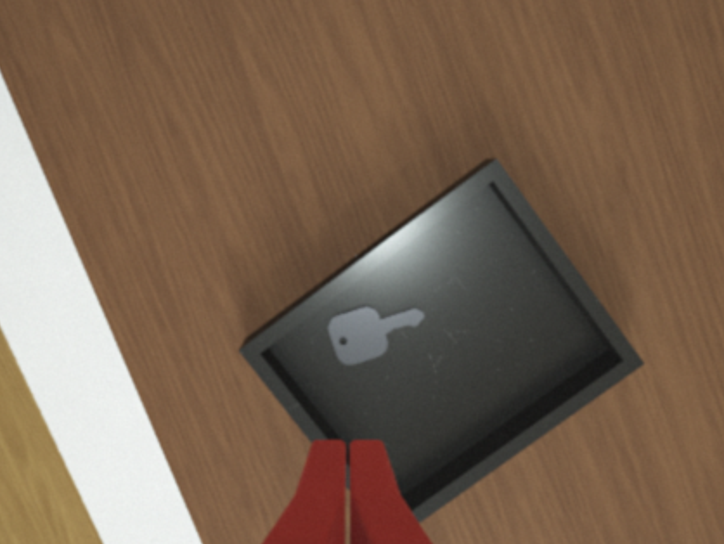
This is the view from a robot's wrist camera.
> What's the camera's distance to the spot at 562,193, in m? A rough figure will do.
Around 0.33 metres.
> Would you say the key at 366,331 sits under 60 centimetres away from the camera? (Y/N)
Y.
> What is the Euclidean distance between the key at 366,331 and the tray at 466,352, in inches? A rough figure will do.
Around 2 inches.
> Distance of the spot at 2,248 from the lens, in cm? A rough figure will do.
Around 33 centimetres.
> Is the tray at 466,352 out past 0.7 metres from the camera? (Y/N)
N.
